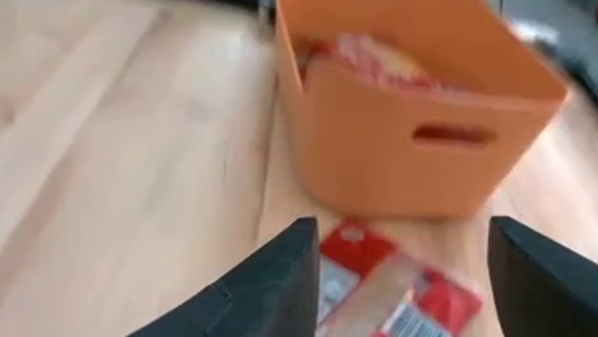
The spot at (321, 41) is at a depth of 56.6 cm.
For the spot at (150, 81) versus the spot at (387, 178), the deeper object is the spot at (150, 81).
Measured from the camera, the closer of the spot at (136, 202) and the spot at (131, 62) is the spot at (136, 202).
